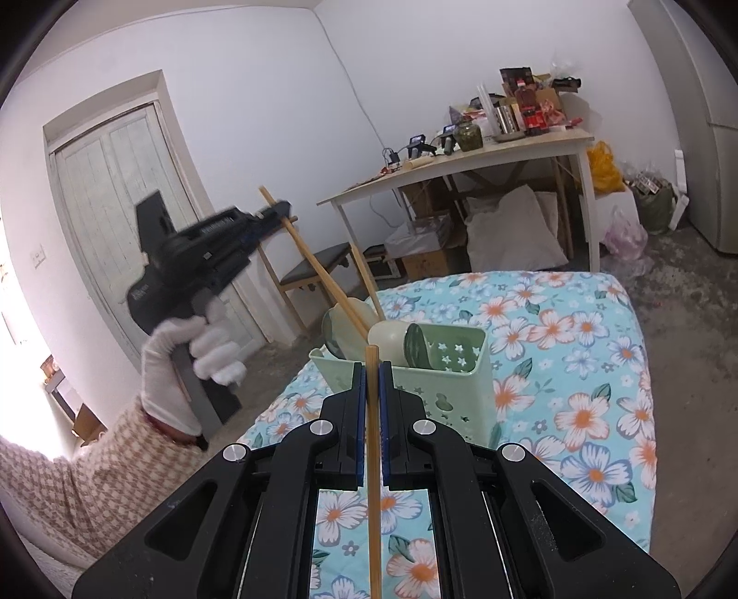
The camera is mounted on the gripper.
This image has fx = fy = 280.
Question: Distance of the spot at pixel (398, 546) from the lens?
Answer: 19.7 cm

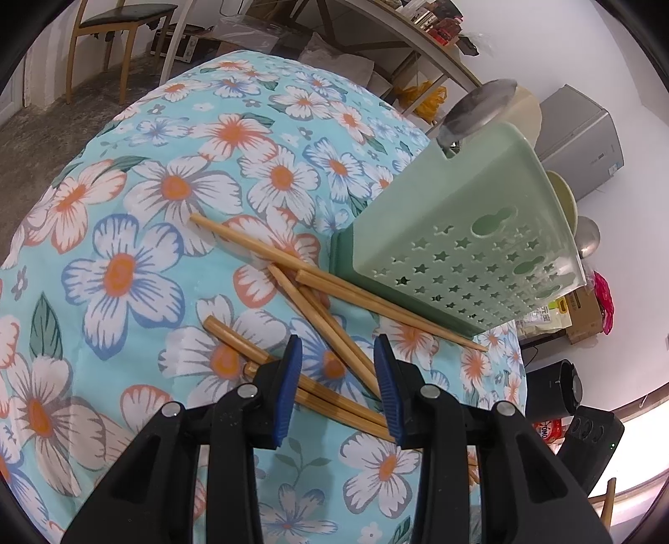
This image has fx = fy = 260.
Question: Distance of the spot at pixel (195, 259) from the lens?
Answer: 11.7 cm

